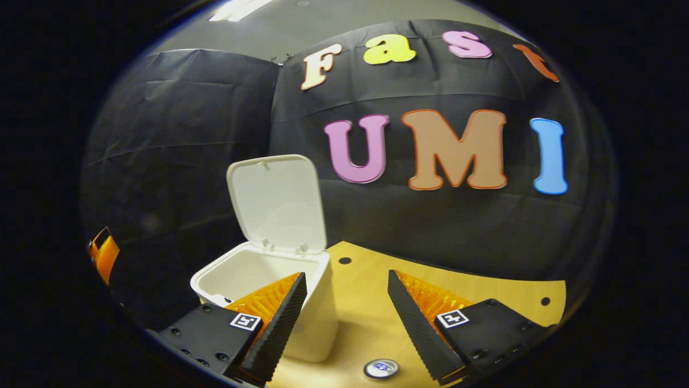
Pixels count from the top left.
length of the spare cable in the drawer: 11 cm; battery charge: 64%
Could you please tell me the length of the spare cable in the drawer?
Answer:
11 cm
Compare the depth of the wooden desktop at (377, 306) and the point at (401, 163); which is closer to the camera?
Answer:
the wooden desktop at (377, 306)
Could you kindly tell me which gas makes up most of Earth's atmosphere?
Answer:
Nitrogen makes up most of Earth's atmosphere.
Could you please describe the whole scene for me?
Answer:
A gripper with two black and orange fingers reaches over a light wooden table that holds a white bin with its lid open and a small round object. Behind the table hangs a black cloth backdrop with colourful letters spelling "Fast UMI". The view is circular and distorted, as if through a fisheye lens, with black around the edges.
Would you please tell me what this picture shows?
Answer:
It shows a two-fingered gripper above a wooden table with an open white bin, in front of a black backdrop with colourful letters reading "Fast UMI".
